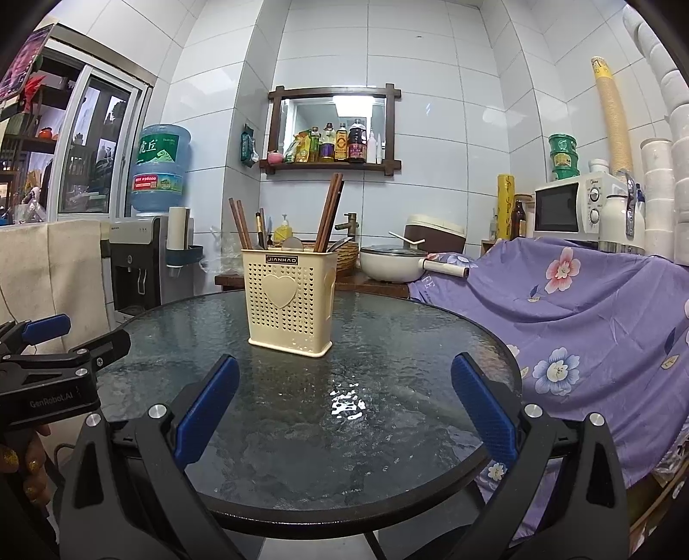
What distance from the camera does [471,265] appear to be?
36.04 inches

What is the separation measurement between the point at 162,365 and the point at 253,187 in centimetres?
124.4

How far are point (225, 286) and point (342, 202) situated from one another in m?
0.76

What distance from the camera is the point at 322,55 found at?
1.25 meters

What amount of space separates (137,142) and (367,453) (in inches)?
58.92

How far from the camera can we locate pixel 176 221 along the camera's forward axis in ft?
2.79

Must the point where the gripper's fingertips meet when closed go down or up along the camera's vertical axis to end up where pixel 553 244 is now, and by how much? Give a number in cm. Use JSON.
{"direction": "up", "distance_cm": 16.1}

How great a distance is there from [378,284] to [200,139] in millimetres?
1065

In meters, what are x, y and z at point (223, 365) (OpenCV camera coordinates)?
(-0.049, 0.036, 0.096)

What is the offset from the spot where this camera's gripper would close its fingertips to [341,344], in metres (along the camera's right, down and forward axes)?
(-0.006, 0.077, 0.314)

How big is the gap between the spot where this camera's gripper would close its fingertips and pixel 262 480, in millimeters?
142

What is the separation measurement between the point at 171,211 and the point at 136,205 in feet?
0.77

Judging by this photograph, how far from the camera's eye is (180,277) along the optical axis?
3.298 ft

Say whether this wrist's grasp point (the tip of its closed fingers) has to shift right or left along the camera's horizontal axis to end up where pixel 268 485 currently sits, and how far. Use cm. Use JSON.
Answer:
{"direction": "left", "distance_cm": 6.0}

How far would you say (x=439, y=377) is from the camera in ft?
1.10

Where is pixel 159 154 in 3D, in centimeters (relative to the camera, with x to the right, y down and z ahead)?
(-75.7, -50.9, 80.8)

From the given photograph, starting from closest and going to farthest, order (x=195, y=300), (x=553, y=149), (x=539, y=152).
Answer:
1. (x=195, y=300)
2. (x=553, y=149)
3. (x=539, y=152)

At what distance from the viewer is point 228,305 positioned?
2.087 feet

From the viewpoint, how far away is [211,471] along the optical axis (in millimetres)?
152

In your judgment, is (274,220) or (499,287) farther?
(274,220)

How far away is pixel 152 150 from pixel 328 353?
42.14 inches

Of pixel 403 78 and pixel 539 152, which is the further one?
pixel 403 78

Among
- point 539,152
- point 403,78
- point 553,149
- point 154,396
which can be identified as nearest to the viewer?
point 154,396

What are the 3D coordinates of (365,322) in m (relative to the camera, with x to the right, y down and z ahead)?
(0.047, 0.096, 0.570)

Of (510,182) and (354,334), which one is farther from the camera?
(510,182)

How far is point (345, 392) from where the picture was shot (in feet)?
0.98

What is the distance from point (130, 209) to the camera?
94.6 cm
